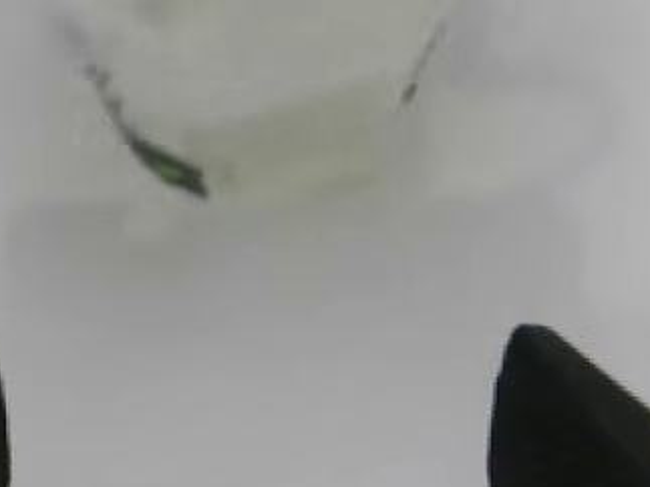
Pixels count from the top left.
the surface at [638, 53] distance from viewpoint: 191 millimeters
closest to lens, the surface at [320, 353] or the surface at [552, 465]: the surface at [552, 465]
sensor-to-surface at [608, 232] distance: 185 millimeters
